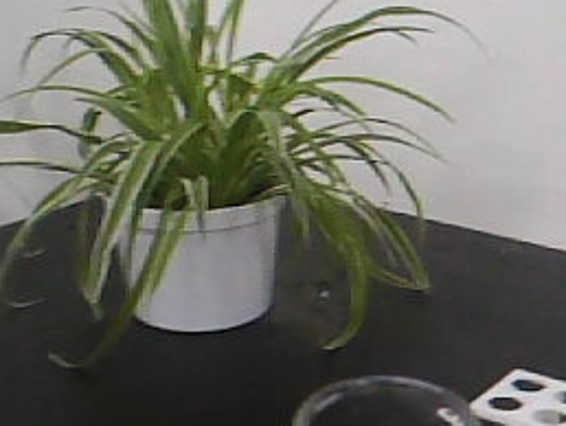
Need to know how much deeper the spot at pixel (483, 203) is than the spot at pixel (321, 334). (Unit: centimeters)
26.2

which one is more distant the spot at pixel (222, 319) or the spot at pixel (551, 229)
spot at pixel (551, 229)

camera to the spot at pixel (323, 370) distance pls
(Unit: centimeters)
95.7

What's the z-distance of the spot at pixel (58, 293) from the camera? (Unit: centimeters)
114.6

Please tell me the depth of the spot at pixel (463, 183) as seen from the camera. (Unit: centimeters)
131.0

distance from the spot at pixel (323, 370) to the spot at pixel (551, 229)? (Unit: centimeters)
42.1

